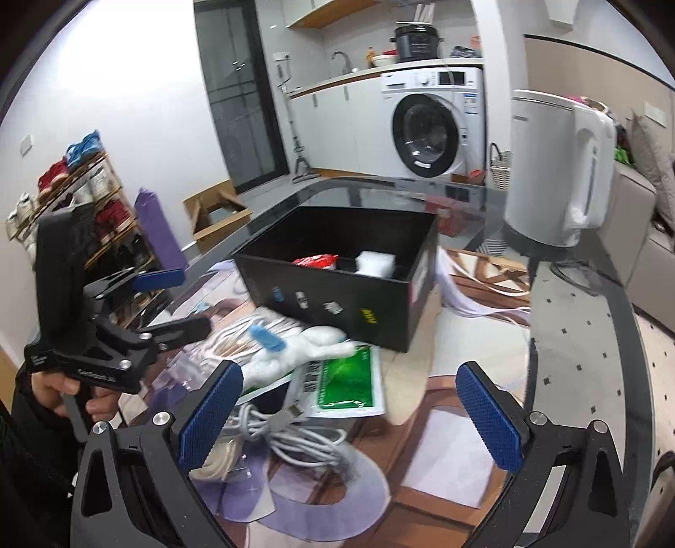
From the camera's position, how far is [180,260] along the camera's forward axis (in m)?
1.153

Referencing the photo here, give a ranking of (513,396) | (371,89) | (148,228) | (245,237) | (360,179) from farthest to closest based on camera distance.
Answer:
(371,89) > (148,228) > (360,179) > (245,237) > (513,396)

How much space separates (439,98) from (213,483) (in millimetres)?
1467

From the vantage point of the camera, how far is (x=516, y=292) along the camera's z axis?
240 millimetres

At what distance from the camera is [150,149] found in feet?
3.181

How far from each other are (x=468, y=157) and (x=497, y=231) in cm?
103.1

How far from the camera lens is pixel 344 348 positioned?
169mm

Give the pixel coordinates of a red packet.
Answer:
(317, 261)

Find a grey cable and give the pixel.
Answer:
(295, 439)

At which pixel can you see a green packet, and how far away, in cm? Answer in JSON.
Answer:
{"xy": [346, 379], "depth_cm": 18.8}

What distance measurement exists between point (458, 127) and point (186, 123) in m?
1.476

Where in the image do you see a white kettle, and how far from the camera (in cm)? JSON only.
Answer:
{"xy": [556, 168], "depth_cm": 23.3}

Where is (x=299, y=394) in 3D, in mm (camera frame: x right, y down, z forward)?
(-38, 76, 180)

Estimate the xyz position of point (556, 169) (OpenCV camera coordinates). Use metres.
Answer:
(0.278, -0.165, 0.235)

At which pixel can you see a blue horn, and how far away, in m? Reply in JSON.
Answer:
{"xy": [267, 338], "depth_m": 0.150}

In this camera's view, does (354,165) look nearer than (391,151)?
No

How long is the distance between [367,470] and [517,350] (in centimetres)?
15.9

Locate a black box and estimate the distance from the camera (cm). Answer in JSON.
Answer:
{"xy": [337, 295], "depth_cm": 20.5}

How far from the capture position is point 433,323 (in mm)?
233

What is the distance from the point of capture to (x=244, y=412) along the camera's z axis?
152mm

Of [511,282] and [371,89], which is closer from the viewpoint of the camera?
[511,282]

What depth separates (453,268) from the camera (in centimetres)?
28.8

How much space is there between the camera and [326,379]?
0.190m
